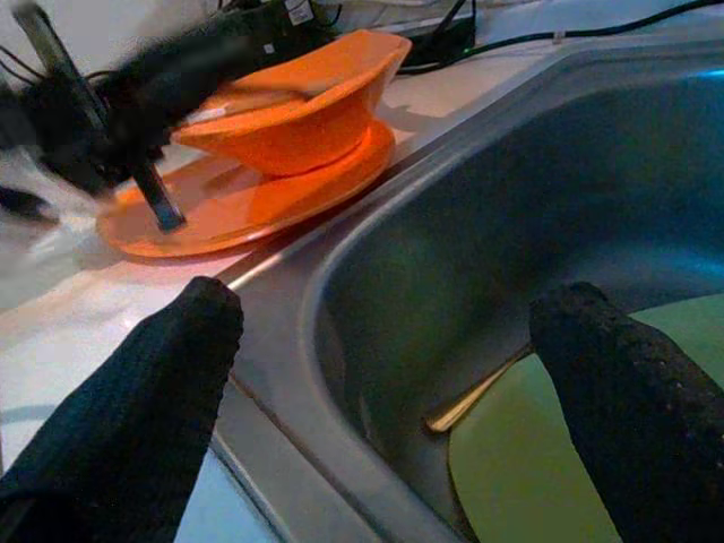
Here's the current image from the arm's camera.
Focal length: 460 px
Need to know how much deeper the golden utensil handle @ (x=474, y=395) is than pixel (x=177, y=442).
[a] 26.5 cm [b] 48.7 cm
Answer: a
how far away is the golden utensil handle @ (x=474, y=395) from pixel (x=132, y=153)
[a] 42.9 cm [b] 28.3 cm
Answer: b
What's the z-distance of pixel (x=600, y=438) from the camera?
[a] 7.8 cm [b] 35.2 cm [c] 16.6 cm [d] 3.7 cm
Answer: a
